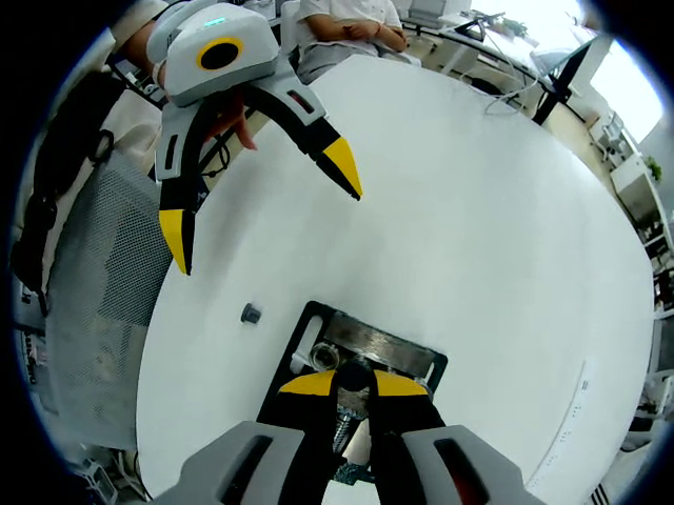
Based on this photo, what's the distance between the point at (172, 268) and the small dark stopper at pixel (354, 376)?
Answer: Measured point to point, the point at (172, 268) and the small dark stopper at pixel (354, 376) are 241 mm apart.
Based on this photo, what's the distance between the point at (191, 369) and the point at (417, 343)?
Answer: Measured point to point, the point at (191, 369) and the point at (417, 343) are 236 mm apart.
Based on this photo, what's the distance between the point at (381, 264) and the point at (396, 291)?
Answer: Measured point to point, the point at (381, 264) and the point at (396, 291) are 29 mm apart.
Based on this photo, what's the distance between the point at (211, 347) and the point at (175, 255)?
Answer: Measured point to point, the point at (211, 347) and the point at (175, 255) are 112 mm apart.
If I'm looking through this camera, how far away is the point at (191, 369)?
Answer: The scene depth at the point at (191, 369) is 178 mm.
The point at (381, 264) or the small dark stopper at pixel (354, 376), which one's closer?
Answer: Checking the small dark stopper at pixel (354, 376) against the point at (381, 264), the one with less depth is the small dark stopper at pixel (354, 376).
